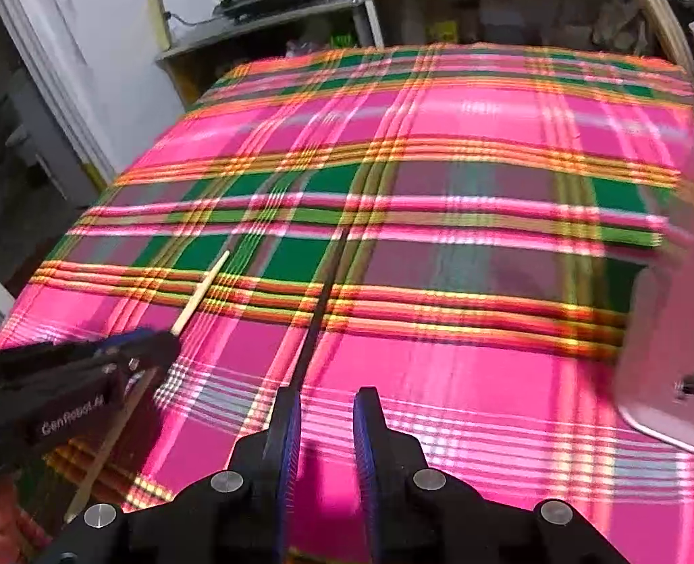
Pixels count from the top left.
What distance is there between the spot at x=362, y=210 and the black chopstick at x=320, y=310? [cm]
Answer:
8.0
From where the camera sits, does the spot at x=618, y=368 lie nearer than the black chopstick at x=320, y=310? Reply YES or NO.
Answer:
YES
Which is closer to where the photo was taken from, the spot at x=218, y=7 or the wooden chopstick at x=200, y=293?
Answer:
wooden chopstick at x=200, y=293
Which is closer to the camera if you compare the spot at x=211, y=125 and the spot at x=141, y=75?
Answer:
spot at x=211, y=125
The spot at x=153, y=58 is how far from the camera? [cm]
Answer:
114.6
